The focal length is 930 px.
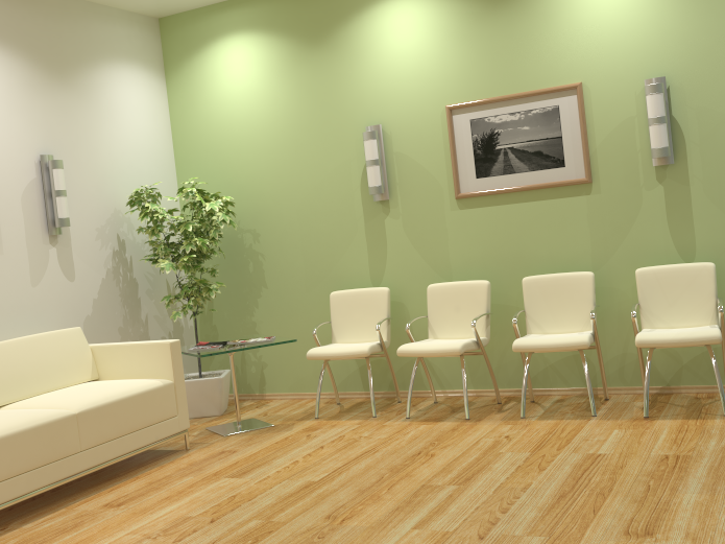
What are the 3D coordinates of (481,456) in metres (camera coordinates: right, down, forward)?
(0.66, 1.03, 5.23)

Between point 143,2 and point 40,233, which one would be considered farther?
point 143,2

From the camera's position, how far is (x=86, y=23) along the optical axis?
23.2 feet

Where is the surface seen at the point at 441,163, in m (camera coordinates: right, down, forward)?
(0.59, -0.81, 6.95)

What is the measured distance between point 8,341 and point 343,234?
8.95ft

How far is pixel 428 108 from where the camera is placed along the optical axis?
22.8 ft

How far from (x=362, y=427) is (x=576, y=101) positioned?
269cm

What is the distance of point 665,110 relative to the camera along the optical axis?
20.2 ft

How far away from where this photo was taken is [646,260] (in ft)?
21.0

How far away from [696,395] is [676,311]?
60 centimetres

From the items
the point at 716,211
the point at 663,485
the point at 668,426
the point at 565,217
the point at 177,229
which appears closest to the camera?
the point at 663,485

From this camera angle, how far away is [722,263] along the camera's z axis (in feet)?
20.3

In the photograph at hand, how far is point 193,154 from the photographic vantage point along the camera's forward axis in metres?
7.89

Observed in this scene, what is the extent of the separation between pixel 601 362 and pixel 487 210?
1.37 metres

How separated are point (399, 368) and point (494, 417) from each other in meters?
1.21

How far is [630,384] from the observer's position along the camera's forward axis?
651 centimetres

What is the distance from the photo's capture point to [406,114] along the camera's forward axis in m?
7.03

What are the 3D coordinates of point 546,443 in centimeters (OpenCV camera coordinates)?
(105, 98, 539)

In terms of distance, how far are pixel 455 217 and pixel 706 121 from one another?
1838mm

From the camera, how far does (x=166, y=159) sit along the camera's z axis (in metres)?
7.87

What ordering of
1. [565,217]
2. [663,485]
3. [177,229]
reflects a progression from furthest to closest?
[177,229] → [565,217] → [663,485]

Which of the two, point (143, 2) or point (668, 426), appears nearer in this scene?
point (668, 426)

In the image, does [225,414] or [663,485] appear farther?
[225,414]
